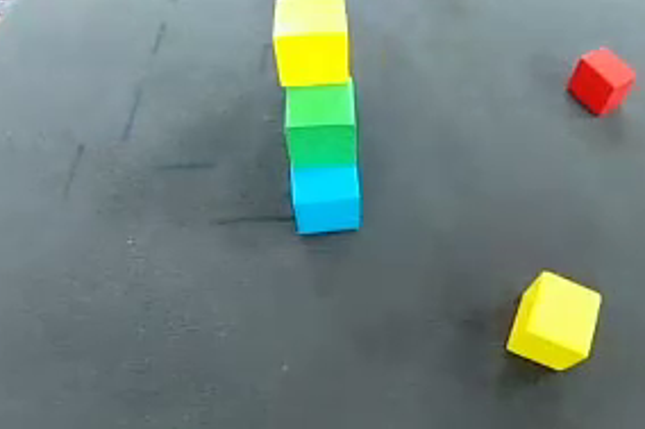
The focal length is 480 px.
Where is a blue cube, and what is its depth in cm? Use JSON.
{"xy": [323, 189], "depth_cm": 21.3}
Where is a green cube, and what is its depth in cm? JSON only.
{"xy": [316, 110], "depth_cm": 19.2}
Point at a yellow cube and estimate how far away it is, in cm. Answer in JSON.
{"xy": [555, 325], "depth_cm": 19.2}
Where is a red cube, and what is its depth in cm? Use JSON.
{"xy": [600, 85], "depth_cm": 25.8}
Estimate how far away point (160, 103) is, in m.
0.272
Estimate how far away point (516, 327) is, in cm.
21.2
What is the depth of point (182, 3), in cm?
31.7
